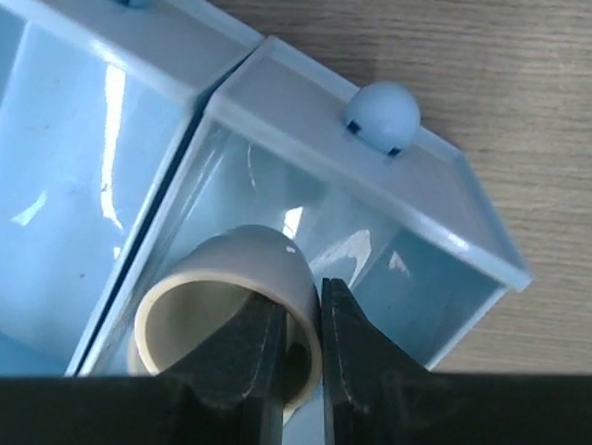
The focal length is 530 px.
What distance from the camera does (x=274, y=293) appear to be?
11.6cm

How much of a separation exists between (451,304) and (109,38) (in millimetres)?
96

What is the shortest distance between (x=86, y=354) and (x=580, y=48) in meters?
0.17

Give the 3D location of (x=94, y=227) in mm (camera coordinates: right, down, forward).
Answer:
(-76, 2, 204)

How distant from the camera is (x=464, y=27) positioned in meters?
0.16

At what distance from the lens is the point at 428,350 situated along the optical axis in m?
0.13

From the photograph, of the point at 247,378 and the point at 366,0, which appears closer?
the point at 247,378

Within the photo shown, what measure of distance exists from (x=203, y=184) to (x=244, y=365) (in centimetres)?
11.2

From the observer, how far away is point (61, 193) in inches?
7.84

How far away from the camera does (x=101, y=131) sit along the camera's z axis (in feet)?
0.61

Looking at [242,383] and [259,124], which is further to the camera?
[259,124]

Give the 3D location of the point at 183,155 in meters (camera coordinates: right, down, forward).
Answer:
(-0.024, -0.014, 0.112)

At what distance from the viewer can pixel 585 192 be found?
0.17 metres

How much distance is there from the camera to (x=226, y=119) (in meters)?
0.10

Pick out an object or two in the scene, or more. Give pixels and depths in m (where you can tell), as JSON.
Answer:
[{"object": "blue three-compartment box", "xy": [26, 170], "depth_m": 0.197}, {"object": "small white dish", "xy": [215, 293]}]

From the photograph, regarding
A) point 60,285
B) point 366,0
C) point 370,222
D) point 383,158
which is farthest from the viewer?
point 60,285

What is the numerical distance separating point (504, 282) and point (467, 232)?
1.3 cm

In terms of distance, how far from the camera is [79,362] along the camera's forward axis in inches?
5.53
